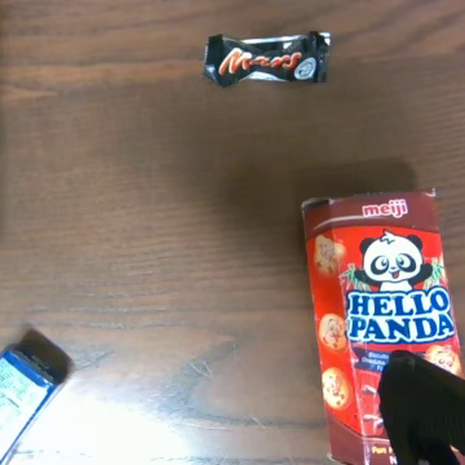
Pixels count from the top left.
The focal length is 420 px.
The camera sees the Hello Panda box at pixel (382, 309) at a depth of 0.22 metres.
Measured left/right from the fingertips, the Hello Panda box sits 0.11 metres to the right.
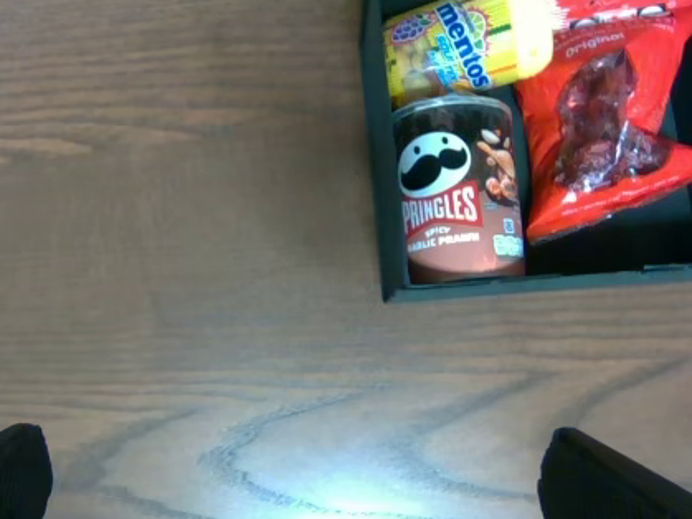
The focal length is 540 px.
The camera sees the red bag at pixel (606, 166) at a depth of 0.30 metres.
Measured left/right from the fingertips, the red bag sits 0.18 metres to the right.
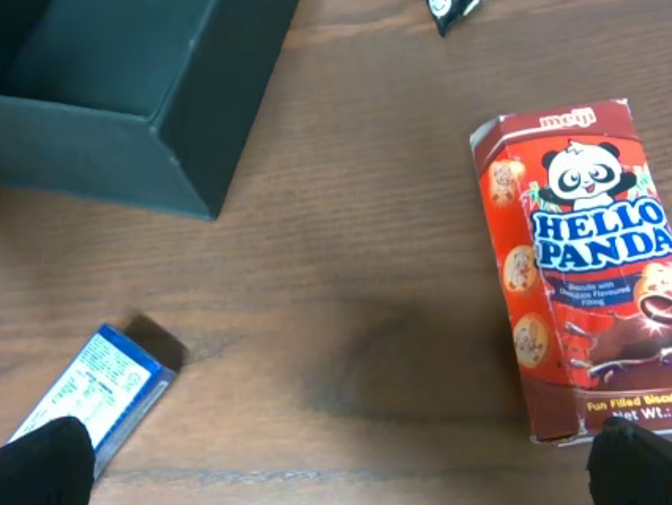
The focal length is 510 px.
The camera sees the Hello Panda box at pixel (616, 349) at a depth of 0.19 metres.
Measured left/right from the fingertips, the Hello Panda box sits 0.10 metres to the right.
